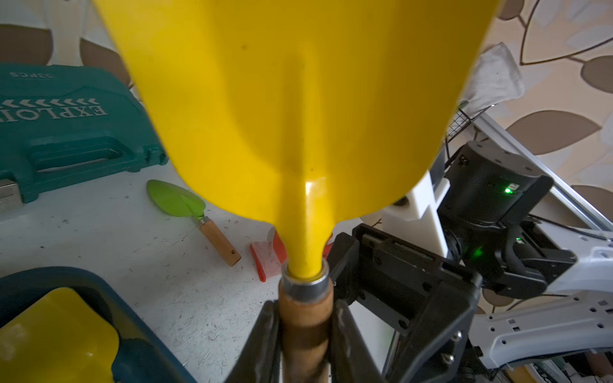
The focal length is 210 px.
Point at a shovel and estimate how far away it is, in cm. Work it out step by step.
Position in the image: (175, 200)
Opposite edges: (151, 179), (234, 247)
Apparent size = √((234 - 151)² + (247 - 179)²) = 107 px
True size ≈ 17.6 cm
Distance = focal length · true size / apparent size = 210 · 17.6 / 107 = 34.5 cm
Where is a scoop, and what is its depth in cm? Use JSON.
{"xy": [316, 91], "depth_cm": 5.3}
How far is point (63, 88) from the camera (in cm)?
31.6
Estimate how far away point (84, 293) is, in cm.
21.5
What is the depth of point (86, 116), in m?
0.31
